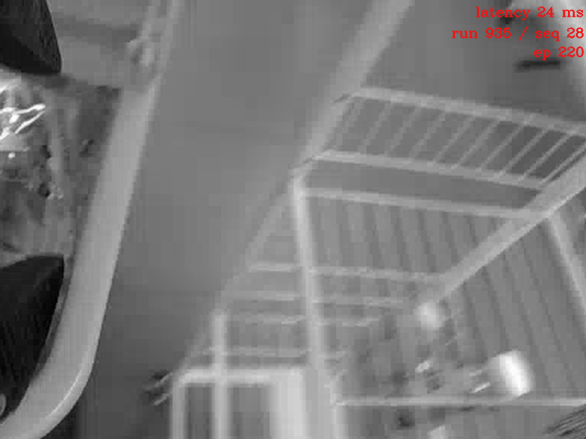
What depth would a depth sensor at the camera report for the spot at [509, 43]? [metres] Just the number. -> 1.89
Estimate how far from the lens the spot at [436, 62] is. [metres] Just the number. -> 1.74
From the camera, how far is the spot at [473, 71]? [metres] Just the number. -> 1.76
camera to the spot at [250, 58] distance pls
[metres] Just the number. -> 1.53
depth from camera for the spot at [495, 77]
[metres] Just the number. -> 1.78
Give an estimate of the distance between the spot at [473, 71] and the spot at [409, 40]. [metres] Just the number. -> 0.21
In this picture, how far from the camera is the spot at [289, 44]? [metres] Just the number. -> 1.60
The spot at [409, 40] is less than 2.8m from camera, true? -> yes
